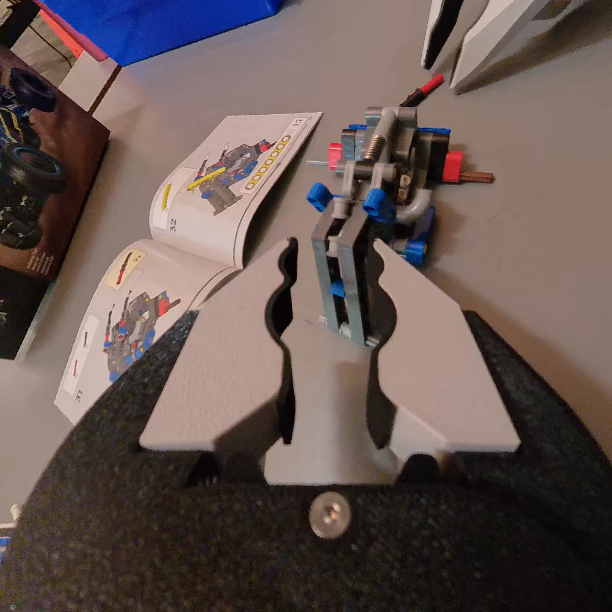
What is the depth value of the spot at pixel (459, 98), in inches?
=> 7.5 inches.
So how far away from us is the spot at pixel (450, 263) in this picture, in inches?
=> 6.3 inches.
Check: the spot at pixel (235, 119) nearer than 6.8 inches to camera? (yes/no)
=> No.
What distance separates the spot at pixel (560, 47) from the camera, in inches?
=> 6.6 inches.
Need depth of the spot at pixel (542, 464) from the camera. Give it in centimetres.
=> 6.0 centimetres.
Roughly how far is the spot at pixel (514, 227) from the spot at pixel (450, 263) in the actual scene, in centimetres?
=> 3.3 centimetres.
